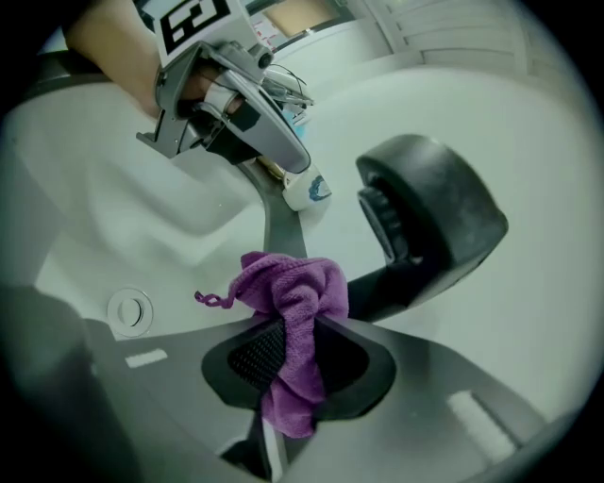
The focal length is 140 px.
Question: Seen from the camera, which is farther off, the cloth at (295, 312) or the spot at (337, 137)? Reply in plain English.
Answer: Between the cloth at (295, 312) and the spot at (337, 137), the more distant from the lens is the spot at (337, 137).

Question: Seen from the camera, which is farther off, the spot at (377, 142) or the spot at (257, 210)? Reply in plain English.
Answer: Between the spot at (377, 142) and the spot at (257, 210), the more distant from the lens is the spot at (377, 142).

Question: Seen from the camera, which is farther off, the spot at (258, 169) or the spot at (366, 119)? Reply in plain English.
Answer: Between the spot at (258, 169) and the spot at (366, 119), the more distant from the lens is the spot at (366, 119).

Question: Seen from the camera, which is farther off, the spot at (185, 156) or the spot at (313, 270)? Reply in plain English.
Answer: Between the spot at (185, 156) and the spot at (313, 270), the more distant from the lens is the spot at (185, 156).

Question: Give me the direct distance from the cloth at (295, 312) to the spot at (257, 210). Reply in plain English.
Answer: Taking depth into account, the cloth at (295, 312) and the spot at (257, 210) are 19.1 centimeters apart.

Question: Judging from the image, how far is the spot at (366, 119) from the spot at (258, 169)? Reply in plain English.
Answer: The straight-line distance between the spot at (366, 119) and the spot at (258, 169) is 50.7 centimeters.

